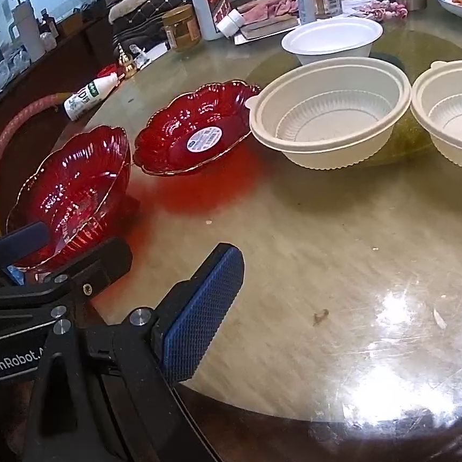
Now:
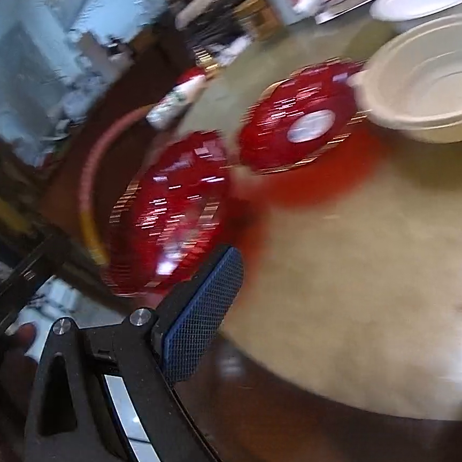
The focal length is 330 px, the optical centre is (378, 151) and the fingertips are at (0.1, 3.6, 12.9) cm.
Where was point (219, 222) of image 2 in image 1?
[110, 216]
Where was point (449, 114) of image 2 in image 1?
[317, 143]
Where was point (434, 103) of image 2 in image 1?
[312, 132]
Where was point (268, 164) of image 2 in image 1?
[159, 168]
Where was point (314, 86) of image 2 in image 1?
[213, 103]
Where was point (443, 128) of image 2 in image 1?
[308, 154]
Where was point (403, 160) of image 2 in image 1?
[281, 181]
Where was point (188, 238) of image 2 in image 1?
[80, 227]
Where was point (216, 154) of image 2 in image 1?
[118, 149]
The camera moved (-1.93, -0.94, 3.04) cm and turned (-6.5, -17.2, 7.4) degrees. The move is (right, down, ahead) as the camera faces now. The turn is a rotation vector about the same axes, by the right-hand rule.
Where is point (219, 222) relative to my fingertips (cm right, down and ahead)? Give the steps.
Same point in image 1: (110, 216)
Lens distortion: too large to triangulate
Depth ≈ 25.9 cm
Right of the camera ≈ -13.9 cm
Down from the camera ≈ 6.2 cm
Offset = (right, down, depth) - fingertips = (-13.9, 6.2, 25.9) - (0.1, 3.6, 12.9) = (-14.0, 2.6, 13.0) cm
Between the fingers? no
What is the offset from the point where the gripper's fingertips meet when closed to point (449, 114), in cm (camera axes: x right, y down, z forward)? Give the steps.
Same point in image 1: (317, 143)
Lens distortion: too large to triangulate
Depth ≈ 21.1 cm
Right of the camera ≈ 4.7 cm
Down from the camera ≈ -2.4 cm
Offset = (right, down, depth) - fingertips = (4.7, -2.4, 21.1) - (0.1, 3.6, 12.9) = (4.6, -6.0, 8.2) cm
Between the fingers? no
